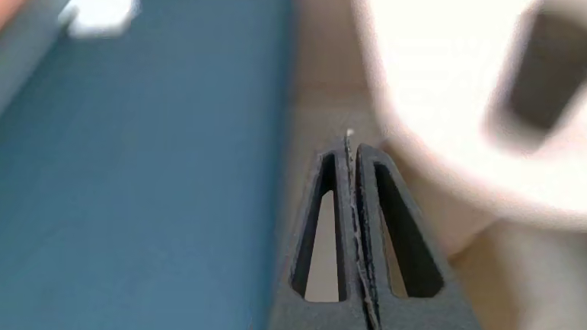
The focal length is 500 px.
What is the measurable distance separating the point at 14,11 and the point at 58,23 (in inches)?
10.07

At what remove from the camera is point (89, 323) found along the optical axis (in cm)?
56.9

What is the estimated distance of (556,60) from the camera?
385 millimetres

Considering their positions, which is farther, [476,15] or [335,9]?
[335,9]

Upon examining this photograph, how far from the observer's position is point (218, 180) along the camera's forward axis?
0.759m

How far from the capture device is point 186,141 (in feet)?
2.695

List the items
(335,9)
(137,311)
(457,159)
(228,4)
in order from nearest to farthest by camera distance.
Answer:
(457,159)
(137,311)
(228,4)
(335,9)

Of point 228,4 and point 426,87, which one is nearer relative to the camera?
point 426,87

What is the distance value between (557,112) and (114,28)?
93.9 centimetres

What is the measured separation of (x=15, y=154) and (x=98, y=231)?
22.2 cm

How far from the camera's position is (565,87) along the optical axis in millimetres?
402

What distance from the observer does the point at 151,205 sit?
711mm

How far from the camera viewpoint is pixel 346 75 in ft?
5.634

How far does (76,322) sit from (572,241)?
130.3 centimetres

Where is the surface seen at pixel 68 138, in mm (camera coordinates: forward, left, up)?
(811, 362, 44)

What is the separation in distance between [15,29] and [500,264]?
3.974ft

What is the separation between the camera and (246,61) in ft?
3.333

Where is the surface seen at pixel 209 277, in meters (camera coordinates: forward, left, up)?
(0.631, 0.105, -0.142)

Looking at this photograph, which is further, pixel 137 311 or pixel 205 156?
pixel 205 156

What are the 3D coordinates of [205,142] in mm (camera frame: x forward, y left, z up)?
(821, 143, 37)

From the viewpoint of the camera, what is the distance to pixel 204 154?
79.8 centimetres

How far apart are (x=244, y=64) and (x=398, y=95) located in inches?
22.51

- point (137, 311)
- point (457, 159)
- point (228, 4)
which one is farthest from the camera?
point (228, 4)
